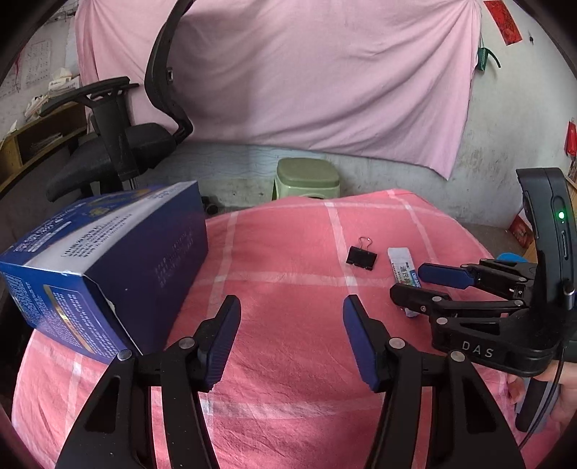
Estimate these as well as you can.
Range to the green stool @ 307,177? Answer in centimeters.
The green stool @ 307,177 has a depth from the camera of 75.8 cm.

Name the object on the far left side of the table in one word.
Box

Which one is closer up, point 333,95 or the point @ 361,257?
Out of point 333,95 and the point @ 361,257, closest to the camera is the point @ 361,257.

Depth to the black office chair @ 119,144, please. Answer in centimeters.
The black office chair @ 119,144 lies at roughly 34.8 cm from the camera.

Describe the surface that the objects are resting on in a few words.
A table covered with pink cloth

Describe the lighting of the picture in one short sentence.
The scene is brightly and fairly evenly lit.

